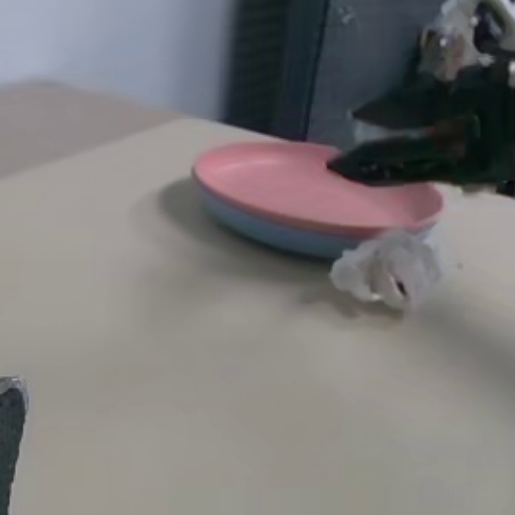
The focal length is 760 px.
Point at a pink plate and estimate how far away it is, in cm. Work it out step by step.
Position in the image: (233, 171)
Opposite edges: (197, 165), (438, 211)
Size in pixels = sqrt((438 - 197)^2 + (211 - 165)^2) = 245 px
Physical size ≈ 18.6 cm
Depth = focal length * physical size / size in pixels = 760 * 18.6 / 245 = 57.7 cm
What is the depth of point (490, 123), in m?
0.399
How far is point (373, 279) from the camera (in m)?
0.454
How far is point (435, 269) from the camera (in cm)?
46.5
